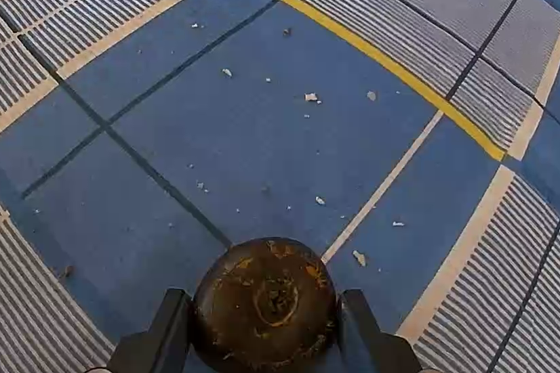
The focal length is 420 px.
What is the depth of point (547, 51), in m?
0.195
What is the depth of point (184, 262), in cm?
13.5
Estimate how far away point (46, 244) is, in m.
0.131
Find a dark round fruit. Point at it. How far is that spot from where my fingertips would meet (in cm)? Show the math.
Where the fingertips would meet: at (266, 303), depth ≈ 12.9 cm
Dark round fruit: at (262, 322), depth ≈ 10.6 cm
Ahead = object depth - fingertip depth = 10.6 - 12.9 = -2.3 cm
Right of the fingertips ≈ -0.1 cm
Down from the fingertips ≈ -0.1 cm
Distance = √(ahead² + right² + down²) = √((-2.3)² + (-0.1)² + (-0.1)²) = 2.3 cm
